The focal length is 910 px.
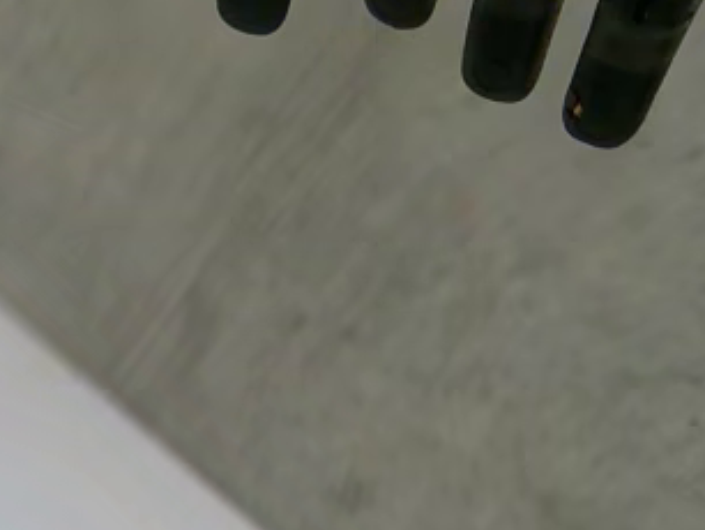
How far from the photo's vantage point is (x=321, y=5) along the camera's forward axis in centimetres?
69.5

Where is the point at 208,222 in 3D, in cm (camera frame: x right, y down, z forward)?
(-11.4, -3.3, 71.6)

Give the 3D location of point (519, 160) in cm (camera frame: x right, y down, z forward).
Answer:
(11.3, -7.1, 66.1)

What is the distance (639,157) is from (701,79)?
0.061m

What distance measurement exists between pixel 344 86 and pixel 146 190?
0.178 meters

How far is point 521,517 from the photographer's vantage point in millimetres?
657

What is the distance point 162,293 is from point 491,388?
26.7 centimetres

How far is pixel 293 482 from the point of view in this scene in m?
0.697

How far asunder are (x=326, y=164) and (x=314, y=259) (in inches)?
2.79

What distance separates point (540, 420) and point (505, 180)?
17.0cm

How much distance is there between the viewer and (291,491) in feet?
2.288

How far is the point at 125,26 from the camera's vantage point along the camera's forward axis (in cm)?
73.3

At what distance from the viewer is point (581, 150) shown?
0.651 meters

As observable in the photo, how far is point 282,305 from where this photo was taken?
2.297 feet

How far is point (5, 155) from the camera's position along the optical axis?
2.492ft

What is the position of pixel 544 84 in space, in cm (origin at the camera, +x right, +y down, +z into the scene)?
(12.8, -12.2, 65.6)

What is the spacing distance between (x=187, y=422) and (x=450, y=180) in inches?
10.92

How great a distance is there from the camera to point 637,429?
64.0cm
